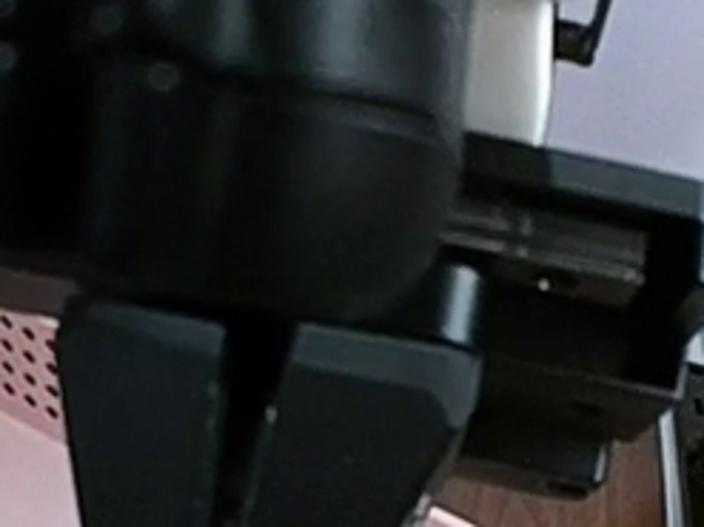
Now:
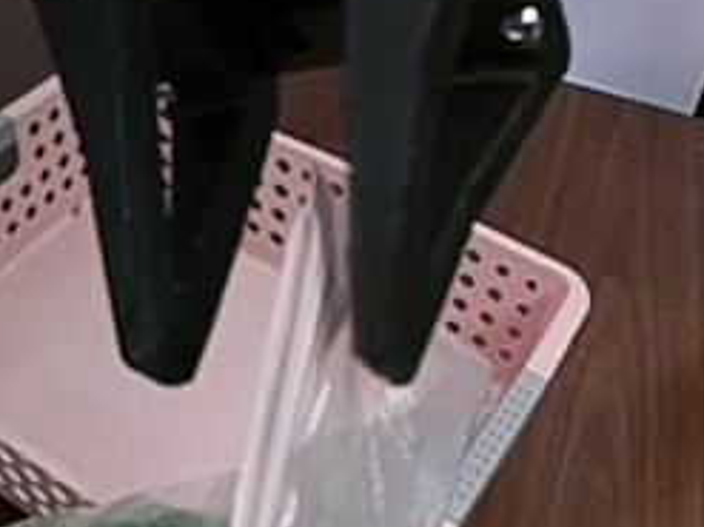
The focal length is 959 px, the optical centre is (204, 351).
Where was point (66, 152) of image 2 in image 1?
out of view
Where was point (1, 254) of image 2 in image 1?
out of view
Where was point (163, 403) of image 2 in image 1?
out of view
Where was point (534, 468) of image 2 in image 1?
out of view
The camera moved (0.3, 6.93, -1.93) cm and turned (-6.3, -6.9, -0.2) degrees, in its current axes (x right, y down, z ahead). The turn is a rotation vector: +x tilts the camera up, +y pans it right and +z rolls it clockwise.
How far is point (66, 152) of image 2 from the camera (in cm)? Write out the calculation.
Same point in image 1: out of view, so can't triangulate
Depth by eye: about 51.5 cm
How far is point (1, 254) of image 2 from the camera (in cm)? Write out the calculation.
Same point in image 1: out of view, so can't triangulate
Depth by eye: about 50.7 cm
